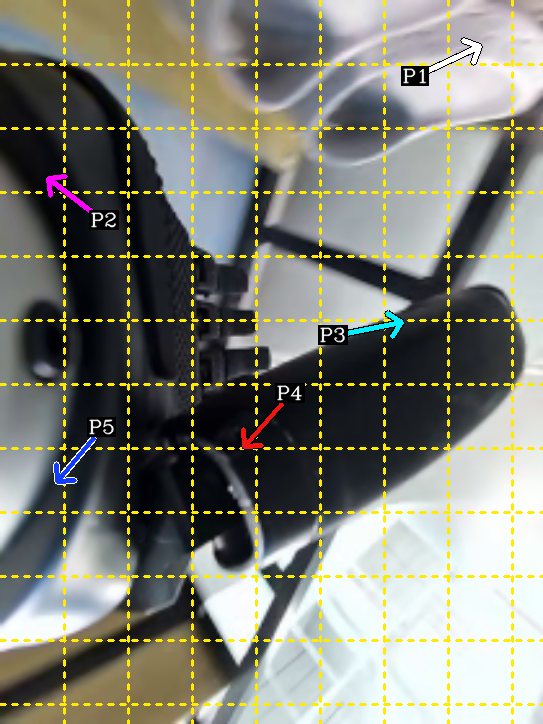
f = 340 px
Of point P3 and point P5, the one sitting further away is point P3.
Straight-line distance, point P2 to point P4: 4 centimetres.
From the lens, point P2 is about 4 centimetres away.
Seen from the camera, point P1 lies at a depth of 18 centimetres.
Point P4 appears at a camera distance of 5 centimetres.
